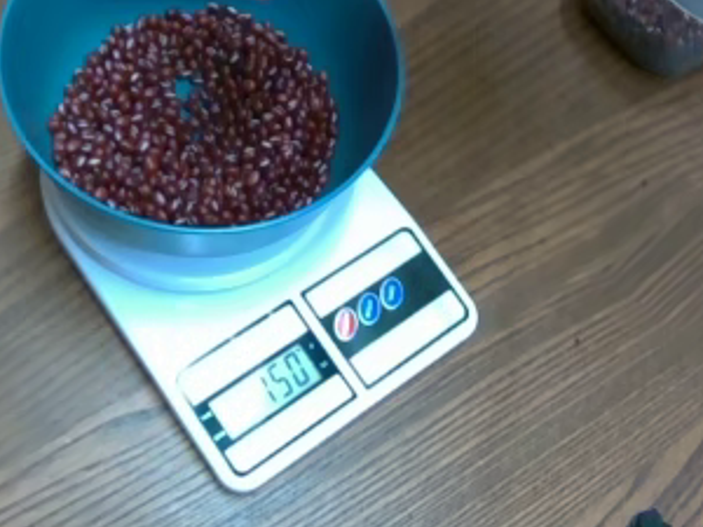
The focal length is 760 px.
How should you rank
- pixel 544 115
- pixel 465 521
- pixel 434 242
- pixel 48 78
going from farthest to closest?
1. pixel 544 115
2. pixel 434 242
3. pixel 465 521
4. pixel 48 78

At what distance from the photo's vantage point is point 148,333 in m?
0.338

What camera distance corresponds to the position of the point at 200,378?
0.337 meters

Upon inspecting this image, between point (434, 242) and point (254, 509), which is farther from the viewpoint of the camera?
point (434, 242)

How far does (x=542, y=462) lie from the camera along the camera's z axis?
1.242 feet

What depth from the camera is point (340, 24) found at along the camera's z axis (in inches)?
14.20

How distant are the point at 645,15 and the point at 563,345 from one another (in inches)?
7.69

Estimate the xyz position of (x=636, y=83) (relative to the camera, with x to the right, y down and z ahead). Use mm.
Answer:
(169, -108, 491)

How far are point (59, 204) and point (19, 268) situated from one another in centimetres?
5.7

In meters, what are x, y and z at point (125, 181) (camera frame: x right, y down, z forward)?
(-0.101, -0.037, 0.332)

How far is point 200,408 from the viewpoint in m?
0.332

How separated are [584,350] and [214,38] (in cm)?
24.5

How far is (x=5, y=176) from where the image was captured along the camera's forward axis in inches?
14.86

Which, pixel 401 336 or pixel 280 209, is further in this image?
pixel 401 336

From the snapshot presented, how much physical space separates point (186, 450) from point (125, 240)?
10.5 centimetres

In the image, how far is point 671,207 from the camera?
0.458m

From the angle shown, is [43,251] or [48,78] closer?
[48,78]

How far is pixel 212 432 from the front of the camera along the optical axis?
0.330m

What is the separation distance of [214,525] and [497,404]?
5.95 inches

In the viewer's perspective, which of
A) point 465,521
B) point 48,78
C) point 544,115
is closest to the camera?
point 48,78

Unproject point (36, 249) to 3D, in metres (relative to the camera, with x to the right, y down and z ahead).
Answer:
(-0.158, -0.007, 0.365)

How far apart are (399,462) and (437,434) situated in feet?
0.078

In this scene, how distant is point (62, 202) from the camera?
32.0cm
